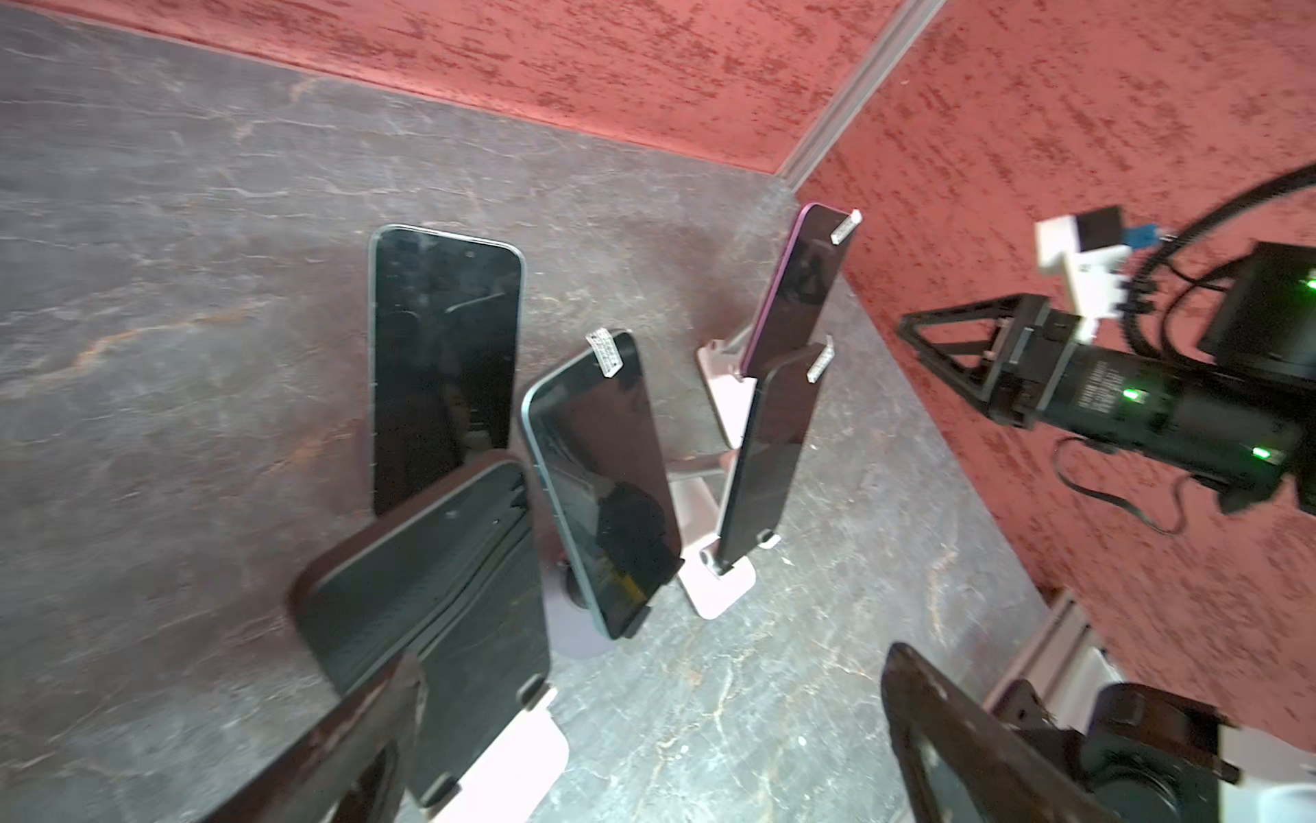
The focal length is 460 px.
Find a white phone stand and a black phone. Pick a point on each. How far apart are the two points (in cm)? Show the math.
White phone stand: at (701, 521), depth ~ 38.9 cm
Black phone: at (783, 404), depth ~ 28.1 cm
Difference in the image plane ~ 9.9 cm
Depth difference = 38.9 - 28.1 = 10.8 cm
Distance = sqrt(difference in the image plane**2 + depth difference**2) = sqrt(9.9**2 + 10.8**2) = 14.7 cm
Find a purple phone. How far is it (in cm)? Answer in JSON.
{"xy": [811, 258], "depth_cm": 39.3}
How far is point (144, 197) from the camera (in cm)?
30.2
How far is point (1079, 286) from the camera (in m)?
0.316
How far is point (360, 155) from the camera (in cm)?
40.1
